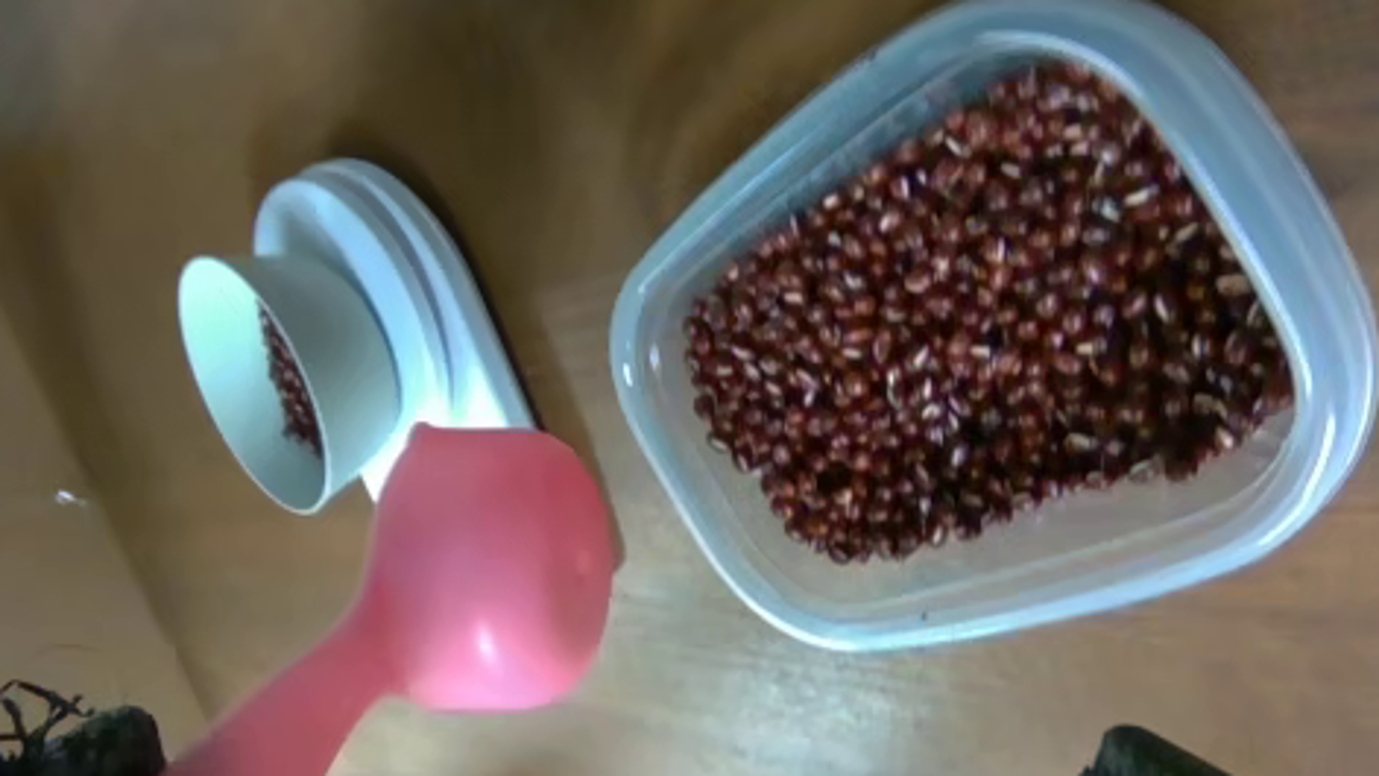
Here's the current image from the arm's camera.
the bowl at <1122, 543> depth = 19.0 cm
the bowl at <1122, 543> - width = 11.5 cm
